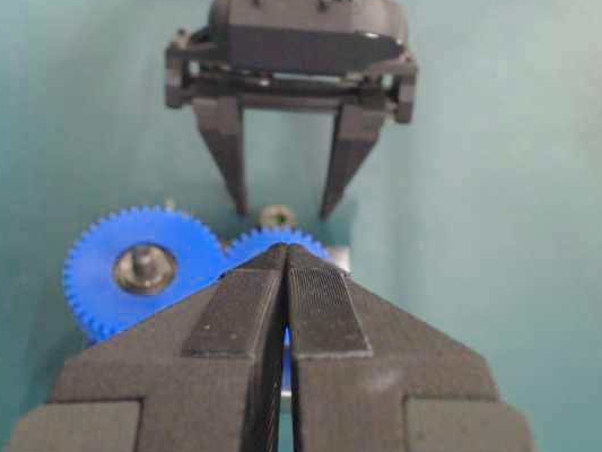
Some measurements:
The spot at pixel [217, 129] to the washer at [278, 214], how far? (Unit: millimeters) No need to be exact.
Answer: 85 mm
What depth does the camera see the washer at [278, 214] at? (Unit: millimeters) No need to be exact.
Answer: 458 mm
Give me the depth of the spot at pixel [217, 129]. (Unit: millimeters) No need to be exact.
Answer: 392 mm
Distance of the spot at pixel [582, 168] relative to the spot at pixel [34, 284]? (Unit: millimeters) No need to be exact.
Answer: 369 mm
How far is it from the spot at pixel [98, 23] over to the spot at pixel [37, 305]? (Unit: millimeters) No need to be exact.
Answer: 257 mm
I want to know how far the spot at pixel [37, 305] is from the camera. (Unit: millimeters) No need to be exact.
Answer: 410 mm
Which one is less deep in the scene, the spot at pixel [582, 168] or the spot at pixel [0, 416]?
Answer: the spot at pixel [0, 416]
